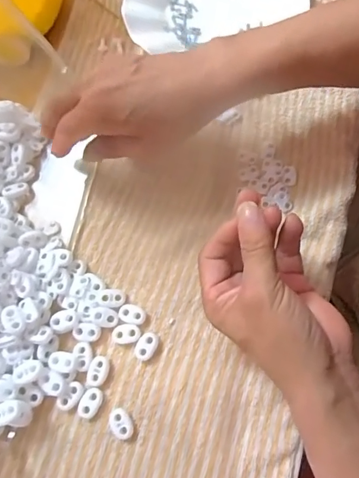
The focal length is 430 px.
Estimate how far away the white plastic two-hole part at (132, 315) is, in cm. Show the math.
Edge pixels: (118, 314), (146, 314)
Physical size ~ 2.3 cm
Apparent size = 146 - 118 = 28 px
Depth = focal length * physical size / apparent size = 430 * 2.3 / 28 = 35.3 cm
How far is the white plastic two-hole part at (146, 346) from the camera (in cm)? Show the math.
Edge pixels: (153, 333), (138, 360)
Physical size ~ 2.5 cm
Apparent size = sqrt((153 - 138)**2 + (360 - 333)**2) = 31 px
Depth = focal length * physical size / apparent size = 430 * 2.5 / 31 = 34.7 cm
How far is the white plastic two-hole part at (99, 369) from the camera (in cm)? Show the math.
Edge pixels: (103, 356), (91, 387)
Physical size ~ 2.6 cm
Apparent size = sqrt((103 - 91)**2 + (387 - 356)**2) = 33 px
Depth = focal length * physical size / apparent size = 430 * 2.6 / 33 = 33.9 cm
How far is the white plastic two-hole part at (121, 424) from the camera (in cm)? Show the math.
Edge pixels: (121, 408), (121, 440)
Physical size ~ 2.5 cm
Apparent size = 440 - 408 = 32 px
Depth = focal length * physical size / apparent size = 430 * 2.5 / 32 = 33.6 cm
